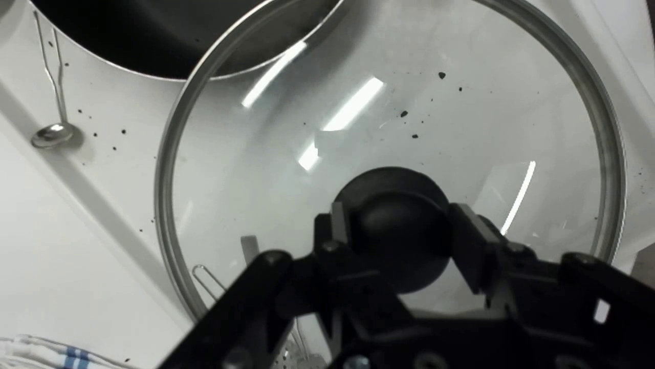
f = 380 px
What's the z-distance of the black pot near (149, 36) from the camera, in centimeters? 31.9 centimeters
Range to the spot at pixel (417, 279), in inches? 6.4 inches
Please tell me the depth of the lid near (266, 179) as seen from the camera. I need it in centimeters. 35.9 centimeters
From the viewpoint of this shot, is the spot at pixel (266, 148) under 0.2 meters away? nope
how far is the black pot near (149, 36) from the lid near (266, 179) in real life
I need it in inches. 6.2 inches
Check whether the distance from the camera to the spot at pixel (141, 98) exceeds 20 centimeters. yep
